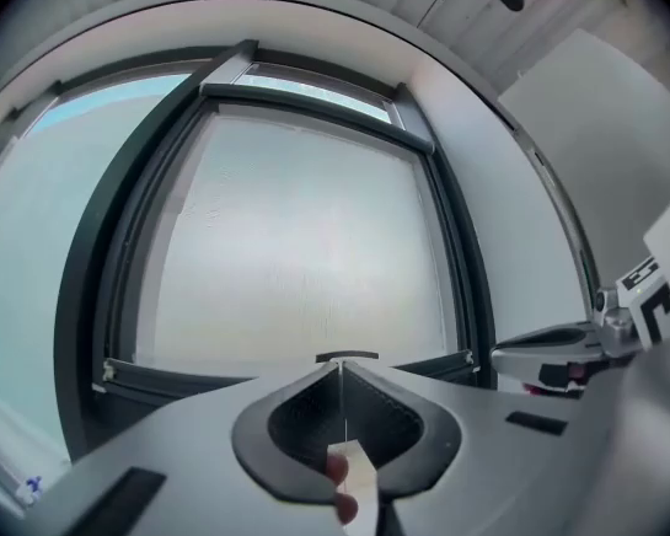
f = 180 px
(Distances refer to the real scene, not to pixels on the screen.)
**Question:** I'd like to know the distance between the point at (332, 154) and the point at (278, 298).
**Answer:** 479 millimeters.

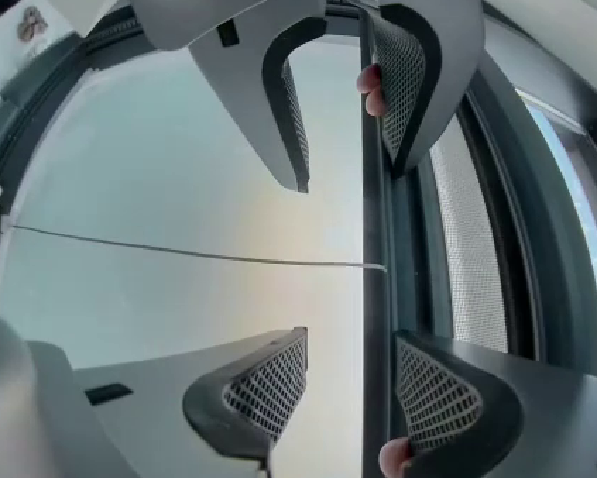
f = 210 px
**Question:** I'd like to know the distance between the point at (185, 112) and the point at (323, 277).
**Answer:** 273 millimeters.

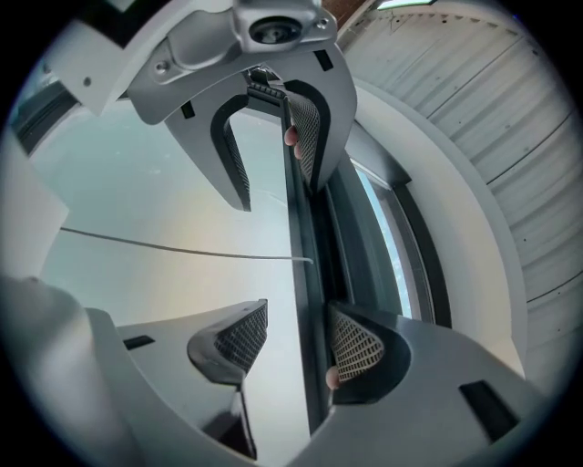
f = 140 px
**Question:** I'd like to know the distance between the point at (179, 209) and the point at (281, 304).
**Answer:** 167 millimeters.

